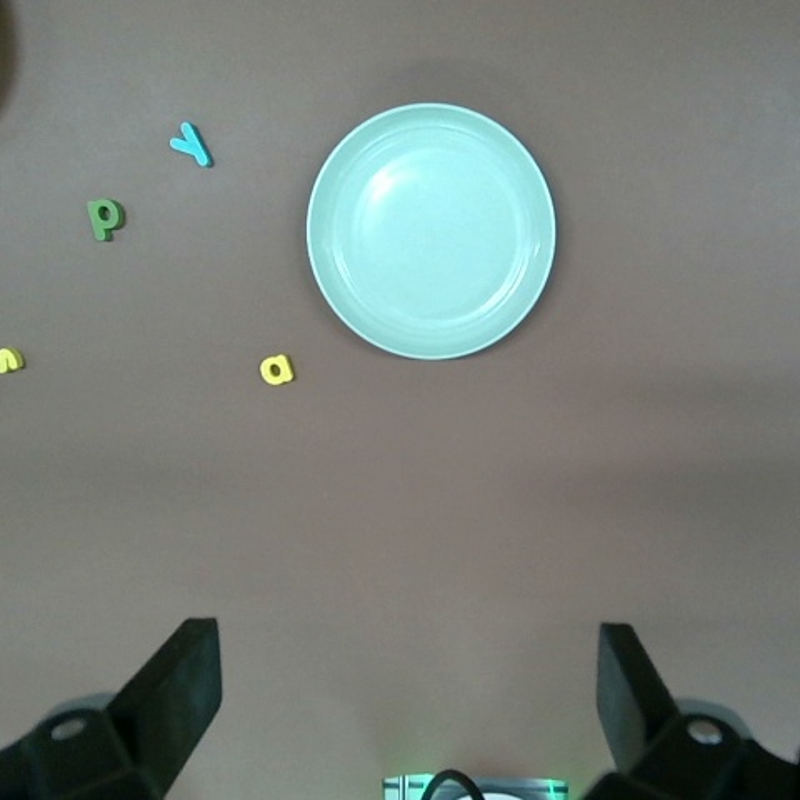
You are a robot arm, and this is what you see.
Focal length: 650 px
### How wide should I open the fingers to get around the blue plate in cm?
19.7 cm.

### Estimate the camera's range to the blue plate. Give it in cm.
53.2 cm.

